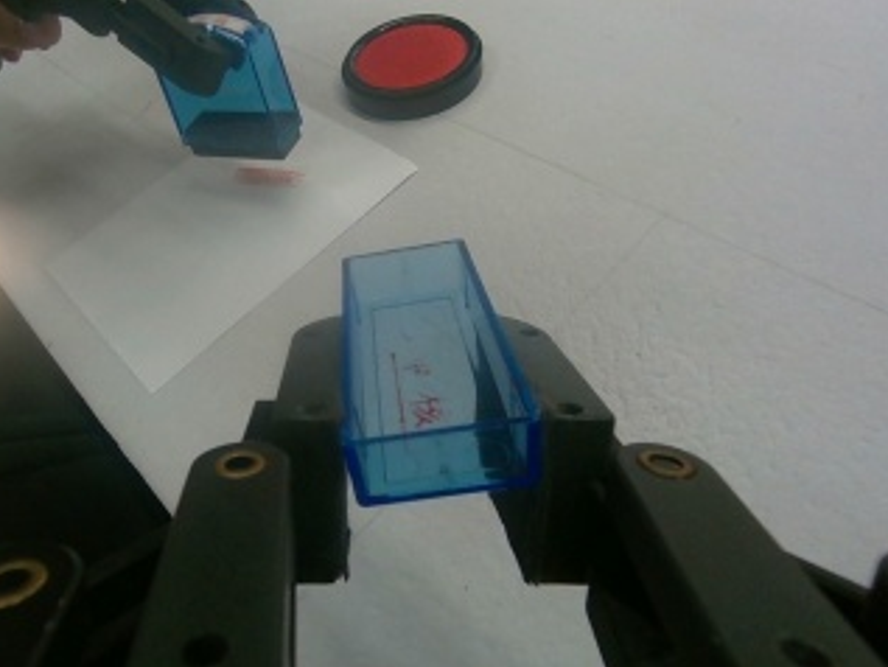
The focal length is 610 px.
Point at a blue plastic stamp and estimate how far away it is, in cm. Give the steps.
Pixel: (441, 410)
Edge pixels: (346, 382), (513, 360)
Apparent span = √((513 − 346)² + (382 − 360)²) = 168 px
True span ≈ 2.4 cm
Depth = focal length × true span / apparent span = 610 × 2.4 / 168 = 8.7 cm
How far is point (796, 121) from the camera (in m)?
0.238
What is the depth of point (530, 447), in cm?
7.5
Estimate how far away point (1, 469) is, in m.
0.210
